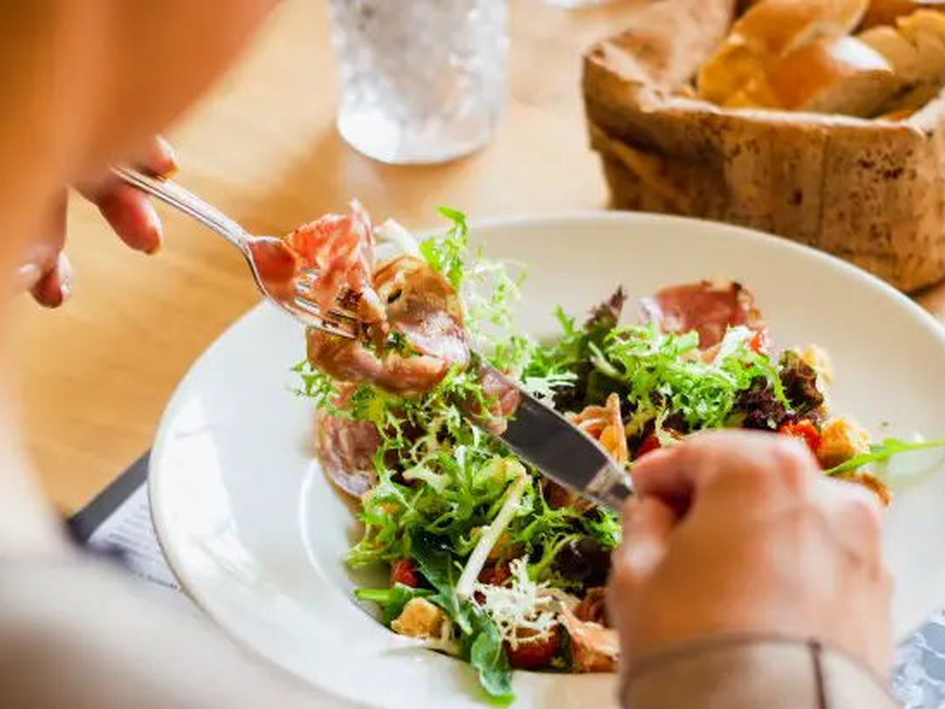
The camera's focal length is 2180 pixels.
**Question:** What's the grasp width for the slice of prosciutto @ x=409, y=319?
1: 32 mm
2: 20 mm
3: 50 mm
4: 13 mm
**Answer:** 3: 50 mm

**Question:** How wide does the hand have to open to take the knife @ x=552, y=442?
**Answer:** 19 mm.

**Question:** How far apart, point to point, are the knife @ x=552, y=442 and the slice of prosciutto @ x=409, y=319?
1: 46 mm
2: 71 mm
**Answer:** 2: 71 mm

